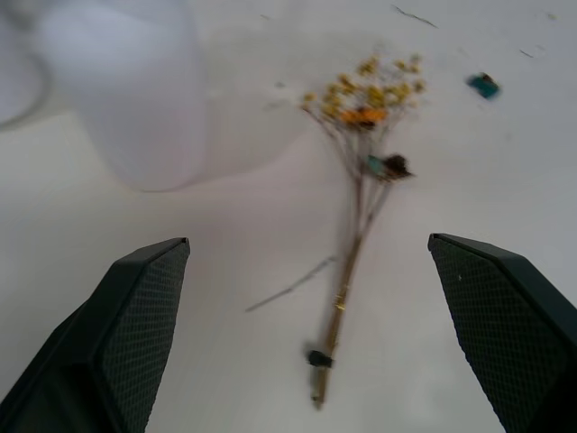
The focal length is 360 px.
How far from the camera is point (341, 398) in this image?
0.656ft

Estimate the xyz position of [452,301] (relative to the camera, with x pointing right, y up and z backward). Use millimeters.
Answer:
(44, -22, -92)

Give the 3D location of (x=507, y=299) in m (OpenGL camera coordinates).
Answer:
(0.044, -0.017, -0.070)

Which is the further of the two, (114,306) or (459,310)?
(459,310)

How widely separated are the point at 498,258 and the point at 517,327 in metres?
0.015

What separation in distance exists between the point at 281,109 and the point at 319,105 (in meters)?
0.034

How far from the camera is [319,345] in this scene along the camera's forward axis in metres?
0.214

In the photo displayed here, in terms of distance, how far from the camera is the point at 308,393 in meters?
0.200

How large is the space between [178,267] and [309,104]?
249 millimetres

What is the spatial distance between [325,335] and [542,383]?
0.534 feet

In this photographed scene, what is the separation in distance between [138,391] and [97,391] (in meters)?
0.012

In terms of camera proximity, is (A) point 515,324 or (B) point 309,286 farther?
(B) point 309,286

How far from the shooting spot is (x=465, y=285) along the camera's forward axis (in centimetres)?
8.5

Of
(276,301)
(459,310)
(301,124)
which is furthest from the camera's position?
(301,124)

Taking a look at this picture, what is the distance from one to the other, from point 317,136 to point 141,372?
0.824 ft

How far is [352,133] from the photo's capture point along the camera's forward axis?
299mm

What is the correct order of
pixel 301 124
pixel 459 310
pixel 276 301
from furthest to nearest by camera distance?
pixel 301 124 → pixel 276 301 → pixel 459 310

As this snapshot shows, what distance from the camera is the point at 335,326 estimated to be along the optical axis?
0.217 metres

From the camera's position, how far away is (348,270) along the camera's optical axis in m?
0.234

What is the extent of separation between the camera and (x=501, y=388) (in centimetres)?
7.1

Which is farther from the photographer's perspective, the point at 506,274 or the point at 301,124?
the point at 301,124

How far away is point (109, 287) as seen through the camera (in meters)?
0.068

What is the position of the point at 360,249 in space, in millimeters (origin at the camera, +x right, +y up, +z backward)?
(52, -23, -243)
